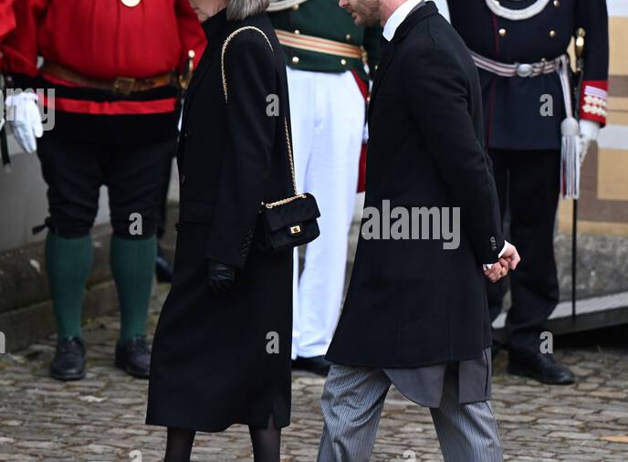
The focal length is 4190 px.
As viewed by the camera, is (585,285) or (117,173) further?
(585,285)

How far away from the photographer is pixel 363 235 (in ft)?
35.5

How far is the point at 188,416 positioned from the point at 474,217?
1.79 metres

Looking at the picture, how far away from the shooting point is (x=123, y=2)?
53.7 ft

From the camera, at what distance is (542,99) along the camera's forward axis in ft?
55.3

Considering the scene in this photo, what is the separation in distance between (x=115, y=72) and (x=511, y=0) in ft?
5.34

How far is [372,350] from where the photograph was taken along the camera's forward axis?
10.7 m

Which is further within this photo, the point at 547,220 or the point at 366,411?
the point at 547,220

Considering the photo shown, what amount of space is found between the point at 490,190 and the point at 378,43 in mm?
6744

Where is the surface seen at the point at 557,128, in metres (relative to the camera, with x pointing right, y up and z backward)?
(0.98, 0.41, -16.91)

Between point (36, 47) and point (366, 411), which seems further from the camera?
point (36, 47)

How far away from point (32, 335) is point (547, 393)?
2.56 metres

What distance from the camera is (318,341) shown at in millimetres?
17329

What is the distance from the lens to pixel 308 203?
12.2m

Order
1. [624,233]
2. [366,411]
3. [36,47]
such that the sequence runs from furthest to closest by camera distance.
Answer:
[624,233], [36,47], [366,411]

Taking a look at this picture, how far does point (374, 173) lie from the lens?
426 inches

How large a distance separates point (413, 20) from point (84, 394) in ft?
18.8

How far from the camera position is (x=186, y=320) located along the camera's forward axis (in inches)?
481

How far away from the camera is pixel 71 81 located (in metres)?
16.5

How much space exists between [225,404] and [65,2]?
4432 mm

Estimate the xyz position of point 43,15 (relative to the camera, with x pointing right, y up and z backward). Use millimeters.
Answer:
(-1067, 848, -16568)

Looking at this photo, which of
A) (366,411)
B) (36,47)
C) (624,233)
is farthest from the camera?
(624,233)

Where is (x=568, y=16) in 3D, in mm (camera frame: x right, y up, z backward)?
(1027, 865, -16926)
